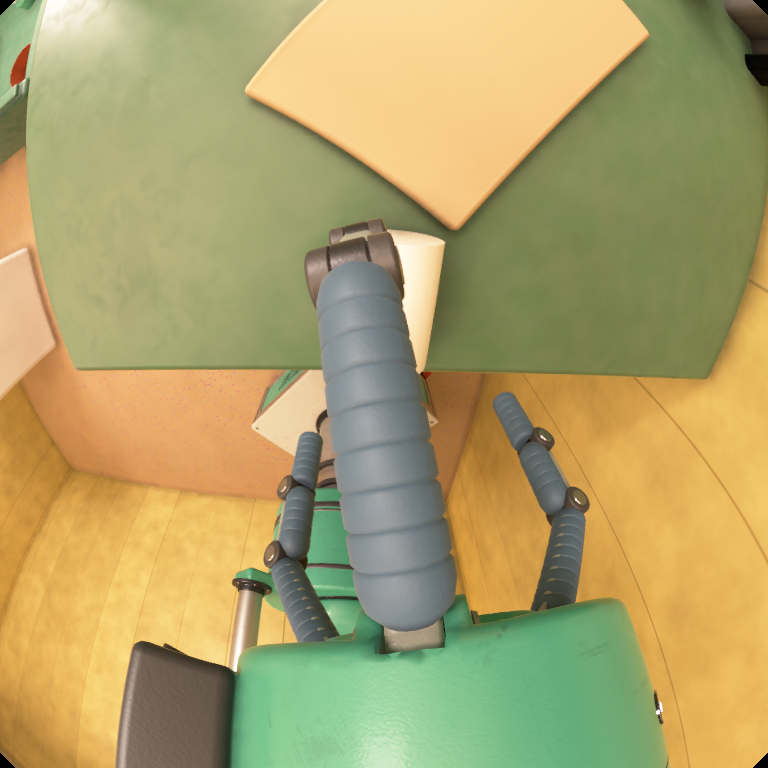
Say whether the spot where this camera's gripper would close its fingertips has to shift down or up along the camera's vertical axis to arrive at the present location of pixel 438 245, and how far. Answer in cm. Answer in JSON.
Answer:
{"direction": "up", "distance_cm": 8.3}

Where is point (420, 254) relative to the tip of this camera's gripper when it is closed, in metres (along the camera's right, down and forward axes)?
(0.016, -0.074, 0.010)

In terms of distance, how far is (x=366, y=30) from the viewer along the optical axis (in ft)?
0.405

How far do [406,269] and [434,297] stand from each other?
0.036 metres

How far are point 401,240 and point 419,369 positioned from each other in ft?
0.323

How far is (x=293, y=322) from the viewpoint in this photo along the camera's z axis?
10.76 inches

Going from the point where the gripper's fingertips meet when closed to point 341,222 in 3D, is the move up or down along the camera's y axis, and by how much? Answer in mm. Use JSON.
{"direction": "up", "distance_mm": 119}

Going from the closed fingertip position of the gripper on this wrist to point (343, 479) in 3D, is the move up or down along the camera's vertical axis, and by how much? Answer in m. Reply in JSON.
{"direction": "down", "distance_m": 0.020}

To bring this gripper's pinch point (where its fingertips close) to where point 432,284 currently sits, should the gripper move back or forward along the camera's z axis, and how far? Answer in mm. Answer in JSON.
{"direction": "forward", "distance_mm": 30}

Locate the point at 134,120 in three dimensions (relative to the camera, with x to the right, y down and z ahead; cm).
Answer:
(-21.1, -22.2, 14.4)

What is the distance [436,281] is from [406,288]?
2.7cm

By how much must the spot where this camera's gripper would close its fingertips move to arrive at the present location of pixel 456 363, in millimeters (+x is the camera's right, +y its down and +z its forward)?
(64, -14, 132)

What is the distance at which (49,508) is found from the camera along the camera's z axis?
1.446m

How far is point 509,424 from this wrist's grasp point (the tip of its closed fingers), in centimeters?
7.0

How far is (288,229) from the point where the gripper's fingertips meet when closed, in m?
0.150

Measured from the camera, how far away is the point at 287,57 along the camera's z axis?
0.434ft

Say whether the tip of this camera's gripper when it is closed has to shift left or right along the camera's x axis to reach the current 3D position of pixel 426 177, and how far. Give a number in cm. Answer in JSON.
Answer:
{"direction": "right", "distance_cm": 2.4}

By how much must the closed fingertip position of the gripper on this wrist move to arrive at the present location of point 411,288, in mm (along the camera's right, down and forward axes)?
(11, -55, 22)

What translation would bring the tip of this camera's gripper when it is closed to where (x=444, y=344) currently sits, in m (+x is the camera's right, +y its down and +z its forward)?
(0.050, -0.031, 0.119)

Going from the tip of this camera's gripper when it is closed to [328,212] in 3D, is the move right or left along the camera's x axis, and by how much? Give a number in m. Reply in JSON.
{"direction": "left", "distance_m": 0.049}
